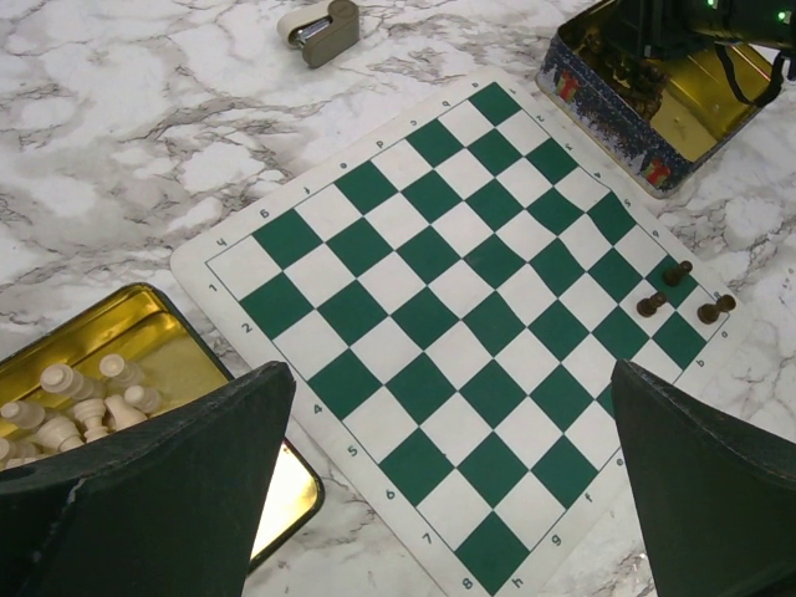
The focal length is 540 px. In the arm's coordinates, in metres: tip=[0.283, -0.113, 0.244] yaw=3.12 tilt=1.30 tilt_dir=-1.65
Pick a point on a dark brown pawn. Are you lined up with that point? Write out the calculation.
Dark brown pawn: pixel (710, 311)
Going straight down, the gripper lands at: (390, 473)
Gap right in the image ≈ 0.256 m
Gap up in the image ≈ 0.132 m
Image right, in the arm's axes = (cos(yaw), sin(yaw)) = (cos(3.12), sin(3.12)) = (-1.000, 0.022)
Image up, in the arm's axes = (-sin(yaw), cos(yaw)) = (-0.022, -1.000)
Move = gap right × image right + gap up × image up = 0.256 × (-1.000, 0.022) + 0.132 × (-0.022, -1.000) = (-0.259, -0.126) m
Target = tip + move = (0.283, -0.113) + (-0.259, -0.126) = (0.024, -0.239) m
Distance to move = √((-0.259)² + (-0.126)²) = 0.288 m
Lined up (within 0.02 m)? 0.288 ≥ 0.02, so no
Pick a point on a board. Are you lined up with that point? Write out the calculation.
Board: pixel (439, 270)
Going straight down, the gripper lands at: (390, 473)
Gap right in the image ≈ 0.029 m
Gap up in the image ≈ 0.149 m
Image right, in the arm's axes = (cos(yaw), sin(yaw)) = (cos(3.12), sin(3.12)) = (-1.000, 0.022)
Image up, in the arm's axes = (-sin(yaw), cos(yaw)) = (-0.022, -1.000)
Move = gap right × image right + gap up × image up = 0.029 × (-1.000, 0.022) + 0.149 × (-0.022, -1.000) = (-0.032, -0.148) m
Target = tip + move = (0.283, -0.113) + (-0.032, -0.148) = (0.251, -0.261) m
Distance to move = √((-0.032)² + (-0.148)²) = 0.151 m
Lined up (within 0.02 m)? 0.151 ≥ 0.02, so no
